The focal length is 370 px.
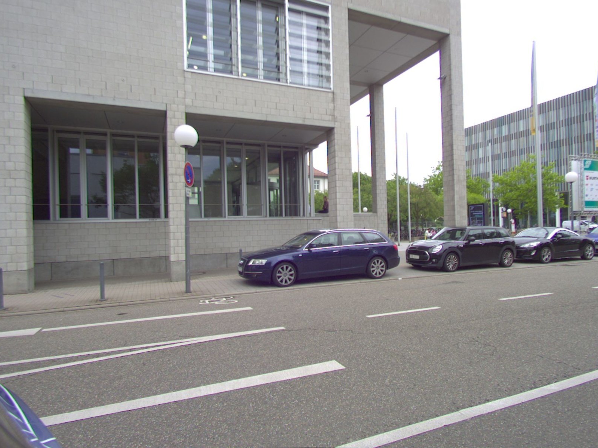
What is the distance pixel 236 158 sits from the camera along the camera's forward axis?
18.0m

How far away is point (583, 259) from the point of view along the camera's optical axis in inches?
581

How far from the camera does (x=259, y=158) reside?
17.9 metres

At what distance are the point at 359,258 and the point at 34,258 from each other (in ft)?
31.9

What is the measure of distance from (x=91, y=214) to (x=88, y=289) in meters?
3.56

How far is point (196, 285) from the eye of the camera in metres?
11.0

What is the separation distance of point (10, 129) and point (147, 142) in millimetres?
4440

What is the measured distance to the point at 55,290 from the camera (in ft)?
35.0

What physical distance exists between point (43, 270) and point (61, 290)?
1464 mm

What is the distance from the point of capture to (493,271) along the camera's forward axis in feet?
41.6

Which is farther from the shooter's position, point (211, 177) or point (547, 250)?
point (211, 177)

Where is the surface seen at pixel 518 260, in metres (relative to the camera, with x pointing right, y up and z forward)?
(7.94, -1.27, 13.21)

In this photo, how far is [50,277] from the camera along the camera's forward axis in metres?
11.8

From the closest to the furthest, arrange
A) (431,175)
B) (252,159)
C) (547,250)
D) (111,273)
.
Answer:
(111,273)
(547,250)
(252,159)
(431,175)

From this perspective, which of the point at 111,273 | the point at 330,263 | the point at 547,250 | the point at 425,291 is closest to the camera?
the point at 425,291

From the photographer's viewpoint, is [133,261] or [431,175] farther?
[431,175]

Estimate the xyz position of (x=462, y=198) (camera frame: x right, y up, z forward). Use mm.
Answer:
(6646, 1018, 14877)

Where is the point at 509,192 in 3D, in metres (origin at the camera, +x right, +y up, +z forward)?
(27.96, 4.12, 48.49)

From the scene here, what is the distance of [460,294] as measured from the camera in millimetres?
8445

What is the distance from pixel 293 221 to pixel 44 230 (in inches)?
363

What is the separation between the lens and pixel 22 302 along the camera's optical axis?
903 cm

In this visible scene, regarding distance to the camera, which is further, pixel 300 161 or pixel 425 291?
pixel 300 161

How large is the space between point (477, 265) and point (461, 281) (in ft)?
6.29
